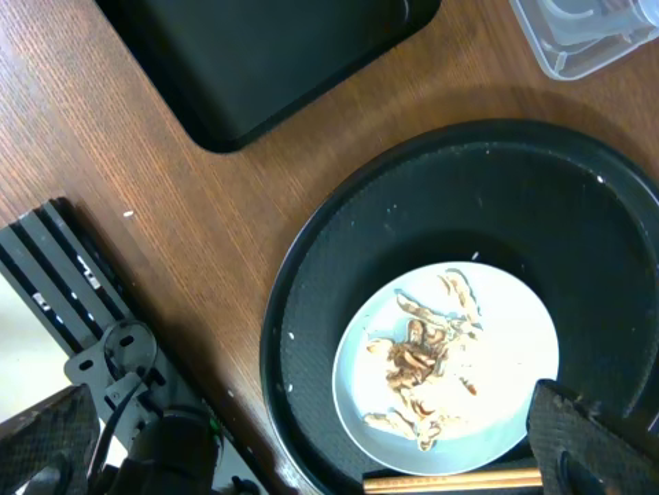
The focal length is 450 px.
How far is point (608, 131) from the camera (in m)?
0.351
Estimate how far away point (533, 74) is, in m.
0.336
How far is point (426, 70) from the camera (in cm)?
32.8
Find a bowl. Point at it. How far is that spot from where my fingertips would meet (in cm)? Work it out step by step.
Where the fingertips would meet: at (312, 407), depth ≈ 9.5 cm
Bowl: at (518, 334), depth ≈ 37.3 cm
Forward = object depth − fingertip depth = 37.3 − 9.5 = 27.8 cm
Right of the fingertips ≈ 17.0 cm
Down from the fingertips ≈ 3.8 cm
Straight-line distance = √(forward² + right² + down²) = √(27.8² + 17.0² + 3.8²) = 32.8 cm
